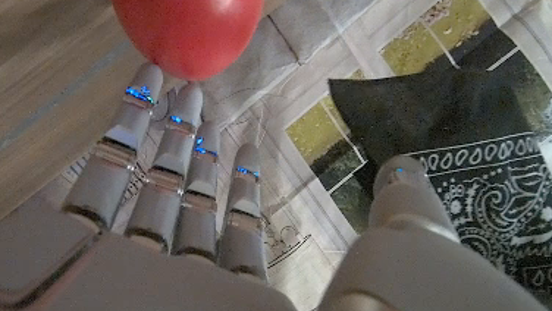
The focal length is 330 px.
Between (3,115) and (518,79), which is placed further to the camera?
(518,79)

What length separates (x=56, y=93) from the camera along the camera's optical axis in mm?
240

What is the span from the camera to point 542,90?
23.37 inches

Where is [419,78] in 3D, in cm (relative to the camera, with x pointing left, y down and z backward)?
(-22.1, -11.2, -59.6)

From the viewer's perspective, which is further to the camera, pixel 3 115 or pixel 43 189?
pixel 43 189

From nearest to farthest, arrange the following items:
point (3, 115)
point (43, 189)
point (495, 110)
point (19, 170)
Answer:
1. point (3, 115)
2. point (19, 170)
3. point (43, 189)
4. point (495, 110)

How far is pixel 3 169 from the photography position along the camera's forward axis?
0.287 m

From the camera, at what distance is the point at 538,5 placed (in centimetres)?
60.0

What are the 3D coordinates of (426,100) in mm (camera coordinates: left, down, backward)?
(-232, -78, -593)

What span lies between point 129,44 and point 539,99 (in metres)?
0.607

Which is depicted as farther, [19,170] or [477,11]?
[477,11]

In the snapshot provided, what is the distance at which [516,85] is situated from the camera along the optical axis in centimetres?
59.1

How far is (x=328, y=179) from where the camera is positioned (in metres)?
0.581

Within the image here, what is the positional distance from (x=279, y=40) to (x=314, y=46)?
58 mm

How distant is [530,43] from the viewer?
595 mm

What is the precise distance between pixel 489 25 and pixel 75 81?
607 millimetres

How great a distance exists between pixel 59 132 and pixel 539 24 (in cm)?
69.5

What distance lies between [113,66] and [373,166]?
1.464ft

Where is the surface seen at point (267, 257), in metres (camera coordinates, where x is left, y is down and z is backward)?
(0.018, 0.169, -0.577)

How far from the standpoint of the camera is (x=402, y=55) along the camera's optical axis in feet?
1.954

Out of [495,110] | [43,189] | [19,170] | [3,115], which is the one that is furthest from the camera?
[495,110]

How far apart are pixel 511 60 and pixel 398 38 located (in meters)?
0.164

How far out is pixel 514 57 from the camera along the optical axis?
59.2 cm
